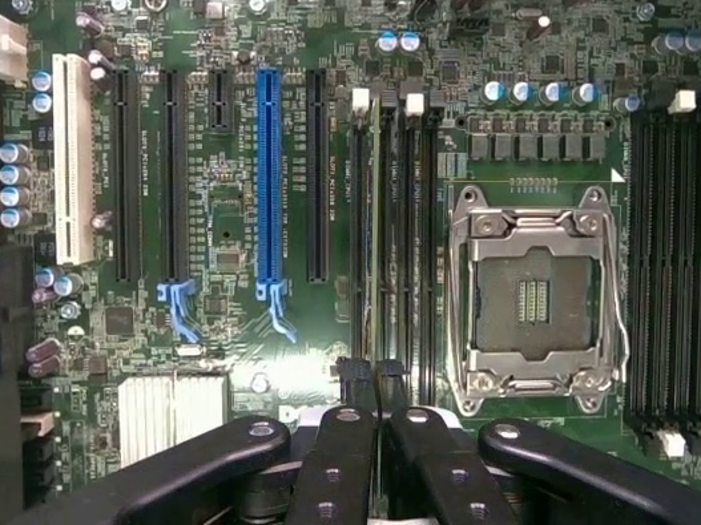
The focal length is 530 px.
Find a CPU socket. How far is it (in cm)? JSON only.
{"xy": [535, 328], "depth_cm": 23.2}
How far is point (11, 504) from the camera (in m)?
0.20
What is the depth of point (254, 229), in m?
0.23
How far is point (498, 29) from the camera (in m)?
0.23
